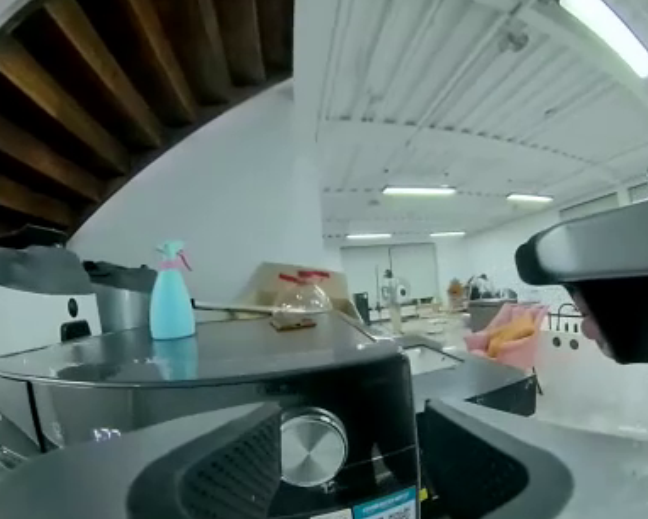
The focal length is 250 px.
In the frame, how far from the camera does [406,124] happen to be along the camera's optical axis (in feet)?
8.520

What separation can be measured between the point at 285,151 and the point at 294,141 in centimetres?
10.9

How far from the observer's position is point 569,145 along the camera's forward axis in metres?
2.464

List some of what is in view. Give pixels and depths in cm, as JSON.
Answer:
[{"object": "dial", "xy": [312, 446], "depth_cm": 17.5}]

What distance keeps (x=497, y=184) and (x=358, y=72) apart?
3587 mm

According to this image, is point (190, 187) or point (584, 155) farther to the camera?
point (584, 155)

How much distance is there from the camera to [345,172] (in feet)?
12.160

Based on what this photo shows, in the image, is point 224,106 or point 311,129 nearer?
point 224,106

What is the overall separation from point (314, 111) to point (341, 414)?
2.232 m

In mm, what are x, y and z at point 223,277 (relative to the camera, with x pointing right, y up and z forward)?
(-648, -110, 1622)

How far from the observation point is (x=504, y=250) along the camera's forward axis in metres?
5.515

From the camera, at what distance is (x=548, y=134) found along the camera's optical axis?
7.778ft

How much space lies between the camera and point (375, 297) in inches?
234.79

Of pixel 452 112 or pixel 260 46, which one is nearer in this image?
pixel 260 46

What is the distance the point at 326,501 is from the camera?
0.178 metres

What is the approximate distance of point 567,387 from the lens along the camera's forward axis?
160.9cm

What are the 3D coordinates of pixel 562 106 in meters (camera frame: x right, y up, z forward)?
(2.441, 1.695, 1.809)

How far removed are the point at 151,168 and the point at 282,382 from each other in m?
1.944
